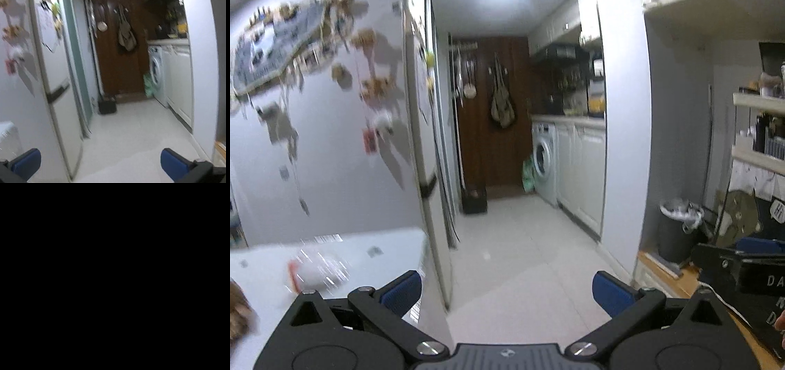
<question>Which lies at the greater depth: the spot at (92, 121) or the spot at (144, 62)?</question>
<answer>The spot at (144, 62).</answer>
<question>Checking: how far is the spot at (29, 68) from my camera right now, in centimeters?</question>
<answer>106 cm.</answer>
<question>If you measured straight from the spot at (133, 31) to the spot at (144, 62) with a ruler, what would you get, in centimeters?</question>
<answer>57 cm.</answer>
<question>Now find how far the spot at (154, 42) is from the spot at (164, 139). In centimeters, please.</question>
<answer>139 cm.</answer>
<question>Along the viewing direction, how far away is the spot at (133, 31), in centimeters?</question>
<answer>306 cm.</answer>
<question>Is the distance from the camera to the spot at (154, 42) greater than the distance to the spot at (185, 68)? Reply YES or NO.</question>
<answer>YES.</answer>
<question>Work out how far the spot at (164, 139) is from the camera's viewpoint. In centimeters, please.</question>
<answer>173 cm.</answer>
